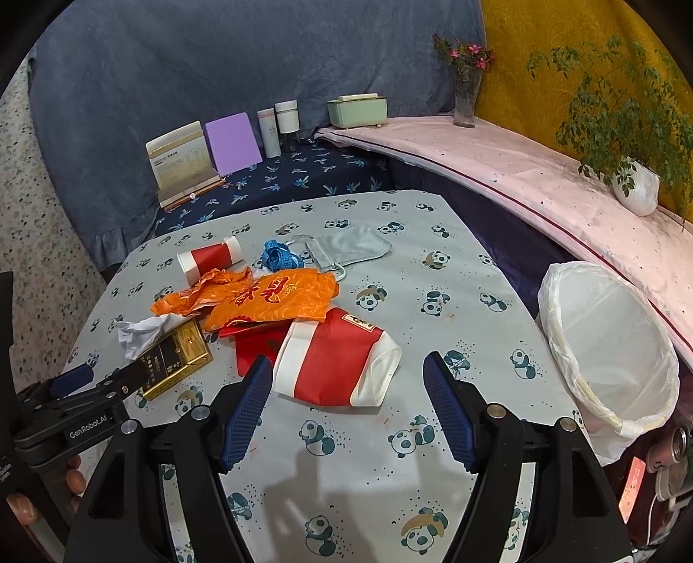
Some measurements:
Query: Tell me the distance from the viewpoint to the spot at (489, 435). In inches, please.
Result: 2.6 inches.
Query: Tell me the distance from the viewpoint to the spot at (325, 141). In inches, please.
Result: 36.3 inches.
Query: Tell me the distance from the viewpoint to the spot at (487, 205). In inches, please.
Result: 22.4 inches.
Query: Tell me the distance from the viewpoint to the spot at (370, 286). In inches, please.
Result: 11.7 inches.
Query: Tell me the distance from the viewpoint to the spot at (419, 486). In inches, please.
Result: 5.8 inches.
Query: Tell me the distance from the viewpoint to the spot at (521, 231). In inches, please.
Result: 19.8 inches.
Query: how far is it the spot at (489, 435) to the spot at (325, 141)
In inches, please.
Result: 42.0 inches.
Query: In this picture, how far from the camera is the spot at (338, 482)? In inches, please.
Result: 6.2 inches.
